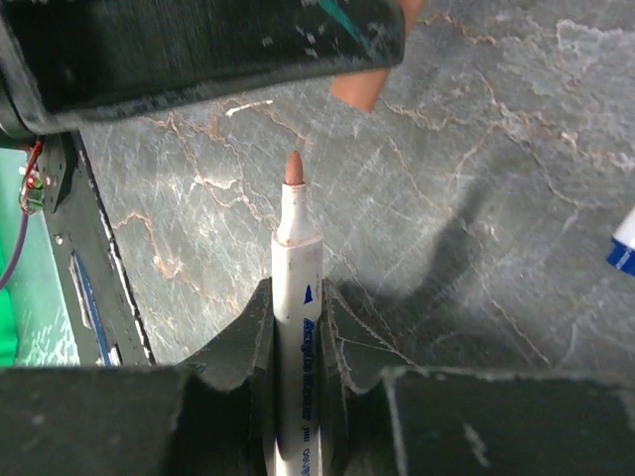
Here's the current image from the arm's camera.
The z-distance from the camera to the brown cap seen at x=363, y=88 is 10.9 cm.
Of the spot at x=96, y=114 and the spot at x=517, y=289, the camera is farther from the spot at x=517, y=289.
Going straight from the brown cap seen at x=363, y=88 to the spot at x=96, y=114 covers 6.2 cm.
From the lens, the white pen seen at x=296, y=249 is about 10.2 cm away.
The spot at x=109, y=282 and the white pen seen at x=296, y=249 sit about 25.3 cm from each other.
